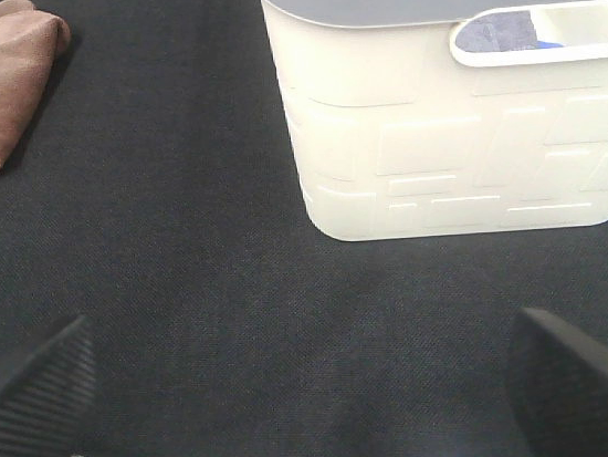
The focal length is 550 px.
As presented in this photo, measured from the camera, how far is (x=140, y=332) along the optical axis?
339 millimetres

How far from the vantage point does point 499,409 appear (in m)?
0.305

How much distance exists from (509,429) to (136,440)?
0.655ft

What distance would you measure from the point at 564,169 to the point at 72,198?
1.046 ft

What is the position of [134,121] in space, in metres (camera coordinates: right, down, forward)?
(-0.133, -0.084, 0.432)

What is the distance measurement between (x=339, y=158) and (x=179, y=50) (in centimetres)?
26.1

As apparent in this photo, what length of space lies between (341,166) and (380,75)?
6.9cm

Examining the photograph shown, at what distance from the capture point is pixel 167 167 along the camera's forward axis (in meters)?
0.404

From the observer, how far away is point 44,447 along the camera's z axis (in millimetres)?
95

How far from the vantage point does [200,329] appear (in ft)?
1.107

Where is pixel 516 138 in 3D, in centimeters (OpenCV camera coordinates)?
(10.2, -4.3, 26.6)

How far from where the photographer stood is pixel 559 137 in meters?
0.267

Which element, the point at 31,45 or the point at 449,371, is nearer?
the point at 449,371

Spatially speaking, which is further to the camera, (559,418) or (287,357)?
(287,357)

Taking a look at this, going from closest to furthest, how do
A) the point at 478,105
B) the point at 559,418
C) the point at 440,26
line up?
the point at 559,418
the point at 440,26
the point at 478,105

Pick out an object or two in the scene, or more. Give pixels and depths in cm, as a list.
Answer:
- cream basket (441,149): 27.1 cm

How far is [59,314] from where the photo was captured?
34.7 cm

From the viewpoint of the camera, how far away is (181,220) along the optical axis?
378 millimetres
